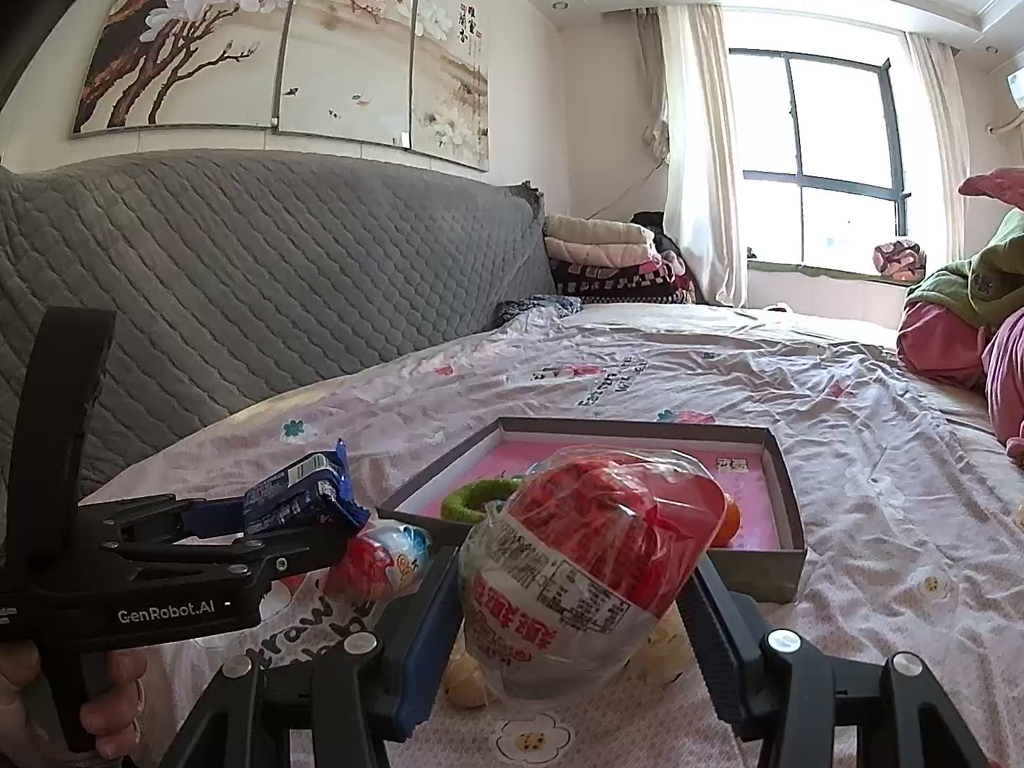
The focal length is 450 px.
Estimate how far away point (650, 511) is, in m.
0.10
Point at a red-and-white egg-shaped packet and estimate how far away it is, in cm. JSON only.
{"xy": [571, 575], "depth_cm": 9.2}
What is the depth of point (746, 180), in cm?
287.3
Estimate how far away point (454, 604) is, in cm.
10.1
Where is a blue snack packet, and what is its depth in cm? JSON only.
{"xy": [311, 490], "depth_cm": 16.5}
